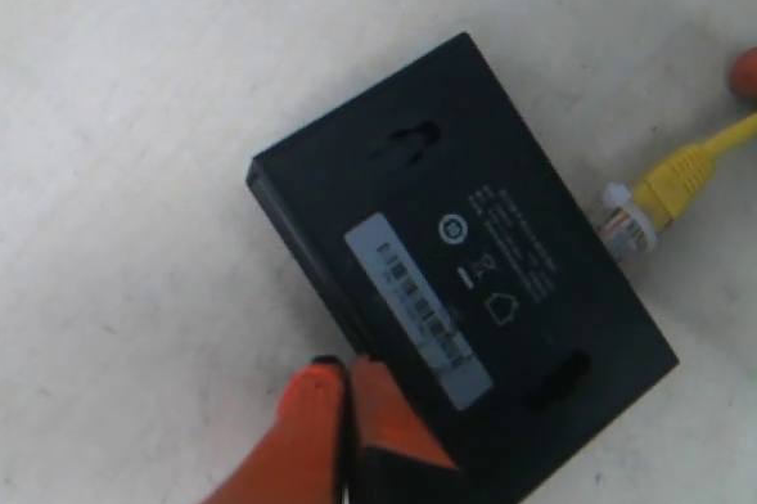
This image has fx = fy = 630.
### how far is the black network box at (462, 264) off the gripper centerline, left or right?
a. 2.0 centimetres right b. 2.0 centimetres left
a. 2.0 centimetres right

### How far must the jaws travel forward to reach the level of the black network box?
0.8 centimetres

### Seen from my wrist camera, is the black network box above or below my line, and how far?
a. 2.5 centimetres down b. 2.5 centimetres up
b. 2.5 centimetres up

